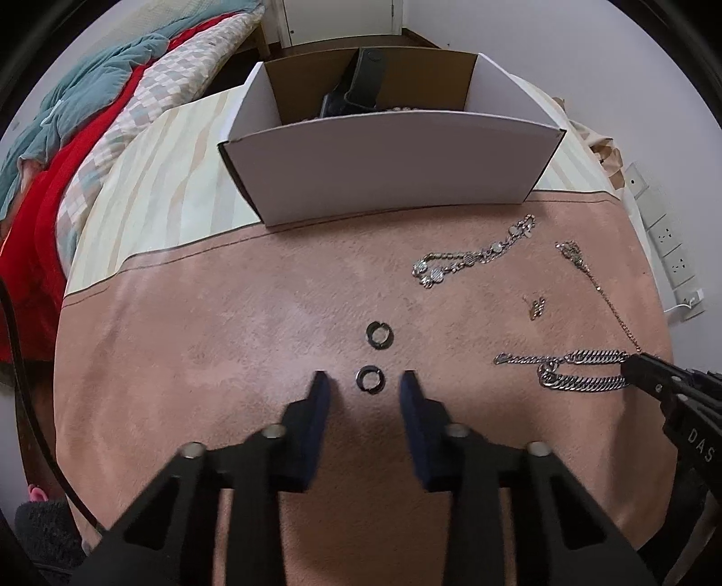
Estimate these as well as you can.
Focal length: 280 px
Input: Between point x=534, y=144 and point x=513, y=280, how far is it in centimetres?
Output: Approximately 8.2 centimeters.
Input: Estimate how far from the lens point x=449, y=341 is. (Unit: centimetres)
Output: Approximately 13.5 centimeters.
Input: In this picture, how far from the camera is point x=534, y=144 in centimetres?
Output: Approximately 11.2 centimeters.
Input: Let me know the depth of point x=328, y=511. (Unit: centimetres)
Output: Approximately 10.7 centimeters.
